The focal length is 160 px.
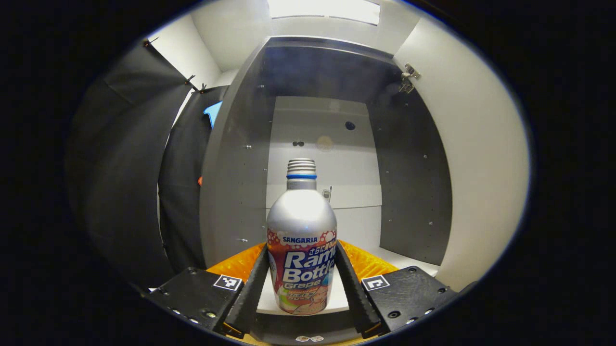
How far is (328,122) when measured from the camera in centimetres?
48.2

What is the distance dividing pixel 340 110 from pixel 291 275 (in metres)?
0.559

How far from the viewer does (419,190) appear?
26.1cm

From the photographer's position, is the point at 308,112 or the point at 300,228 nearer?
the point at 300,228

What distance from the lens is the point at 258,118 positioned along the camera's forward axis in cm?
28.8

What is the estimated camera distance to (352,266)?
0.088 meters

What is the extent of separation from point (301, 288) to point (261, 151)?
30.2 centimetres

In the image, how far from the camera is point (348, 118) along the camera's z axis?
0.498 m

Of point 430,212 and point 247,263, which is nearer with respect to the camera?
point 247,263

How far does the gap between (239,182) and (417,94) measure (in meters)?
0.401

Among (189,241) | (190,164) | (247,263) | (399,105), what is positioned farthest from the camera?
(190,164)

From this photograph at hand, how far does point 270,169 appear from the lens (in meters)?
0.404

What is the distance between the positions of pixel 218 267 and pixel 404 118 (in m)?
0.449

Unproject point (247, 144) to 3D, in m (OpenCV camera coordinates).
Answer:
(-0.095, -0.054, 0.231)

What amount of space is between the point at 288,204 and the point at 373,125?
48.8 cm

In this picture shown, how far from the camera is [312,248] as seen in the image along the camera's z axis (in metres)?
0.096

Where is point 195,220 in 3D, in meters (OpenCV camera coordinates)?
(-0.475, 0.226, 0.505)

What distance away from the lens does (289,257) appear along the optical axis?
9.5 cm

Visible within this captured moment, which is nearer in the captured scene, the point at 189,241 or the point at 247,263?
the point at 247,263

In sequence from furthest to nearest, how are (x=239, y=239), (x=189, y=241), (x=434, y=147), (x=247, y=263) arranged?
1. (x=189, y=241)
2. (x=434, y=147)
3. (x=239, y=239)
4. (x=247, y=263)

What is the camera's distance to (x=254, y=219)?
10.52 inches

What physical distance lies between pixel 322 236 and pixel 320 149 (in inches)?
14.56

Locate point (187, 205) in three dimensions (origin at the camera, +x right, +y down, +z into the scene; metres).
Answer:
(-0.526, 0.156, 0.517)
